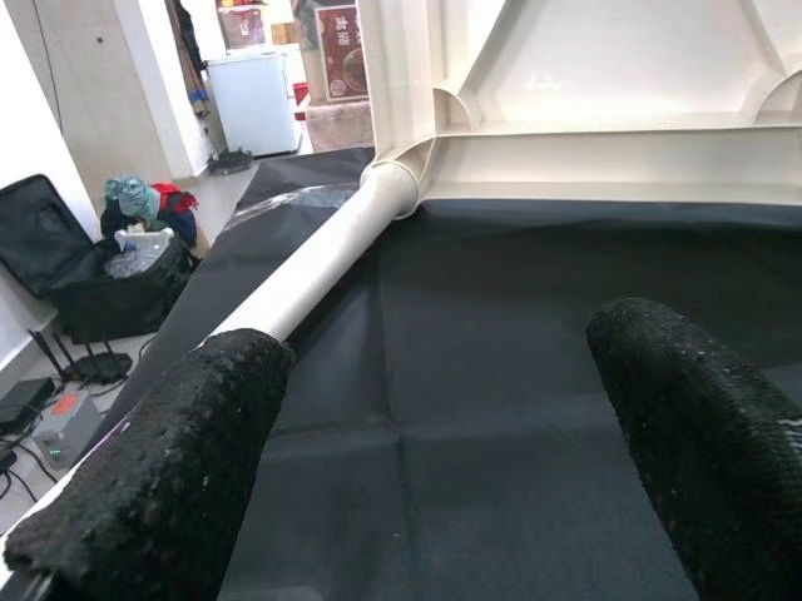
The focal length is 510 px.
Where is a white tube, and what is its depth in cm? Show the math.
Location: (298, 284)
Endpoints: (303, 244), (338, 278)
Span in pixels = √((338 − 303)² + (278 − 244)²) = 49 px
Actual span ≈ 3.2 cm
Depth = focal length × actual span ÷ span in pixels = 510 × 3.2 ÷ 49 = 33.3 cm
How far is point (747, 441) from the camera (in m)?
0.061
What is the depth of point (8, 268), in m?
1.428
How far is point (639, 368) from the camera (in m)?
0.083
